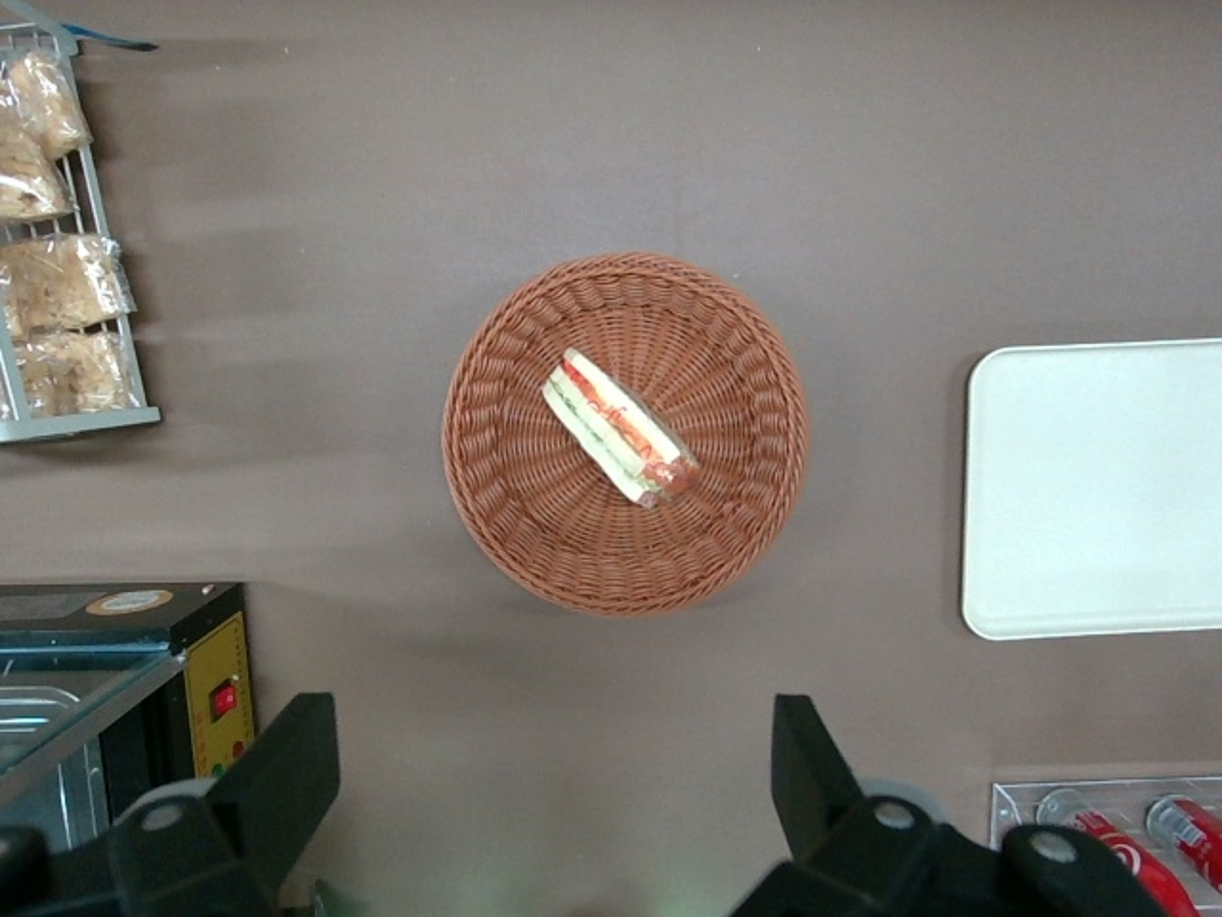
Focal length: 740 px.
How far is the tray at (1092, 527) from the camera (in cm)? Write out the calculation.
Actual span: about 25.7 cm
Opposite edges: (1092, 344), (1092, 633)
Span in the image = 633 - 344 = 289 px
Depth = focal length * actual span / span in the image = 740 * 25.7 / 289 = 65.8 cm
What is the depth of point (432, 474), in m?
0.635
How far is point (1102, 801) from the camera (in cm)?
68.8
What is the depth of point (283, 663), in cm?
65.8
